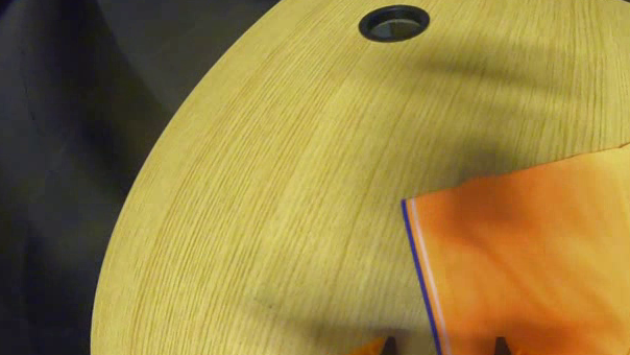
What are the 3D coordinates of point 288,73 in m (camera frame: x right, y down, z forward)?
(-0.027, -0.094, 0.264)

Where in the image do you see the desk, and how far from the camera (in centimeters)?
(268, 174), 22.0 centimeters

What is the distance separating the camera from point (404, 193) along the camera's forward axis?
7.00 inches

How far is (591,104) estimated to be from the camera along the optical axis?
15.5 centimetres

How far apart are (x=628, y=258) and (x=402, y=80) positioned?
0.634 feet

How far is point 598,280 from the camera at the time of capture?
0.375 ft

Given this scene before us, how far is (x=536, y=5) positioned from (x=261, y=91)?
0.252m

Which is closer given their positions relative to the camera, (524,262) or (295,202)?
(524,262)

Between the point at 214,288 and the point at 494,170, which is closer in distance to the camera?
the point at 494,170

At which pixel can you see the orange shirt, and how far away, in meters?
(612,279), 0.110 meters

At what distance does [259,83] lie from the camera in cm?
27.1

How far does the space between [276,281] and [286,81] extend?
16.8cm

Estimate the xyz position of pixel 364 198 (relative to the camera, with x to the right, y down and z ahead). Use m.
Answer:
(0.028, 0.014, 0.185)

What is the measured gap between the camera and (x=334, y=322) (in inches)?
6.28

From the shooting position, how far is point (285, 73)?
0.265 m

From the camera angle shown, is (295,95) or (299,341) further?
(295,95)

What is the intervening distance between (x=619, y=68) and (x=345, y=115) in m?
0.208

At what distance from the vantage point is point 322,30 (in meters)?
0.281

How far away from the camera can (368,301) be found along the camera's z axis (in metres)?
0.158
